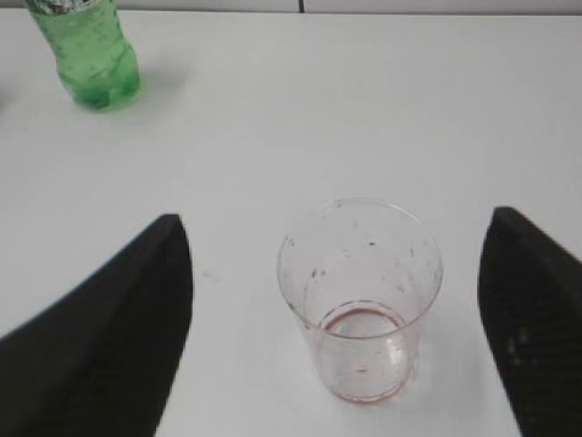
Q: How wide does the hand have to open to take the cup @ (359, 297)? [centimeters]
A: roughly 6.7 centimeters
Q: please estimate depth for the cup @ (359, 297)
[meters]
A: Approximately 0.353 meters.
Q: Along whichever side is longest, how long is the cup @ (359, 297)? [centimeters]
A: Estimated 10.2 centimeters.
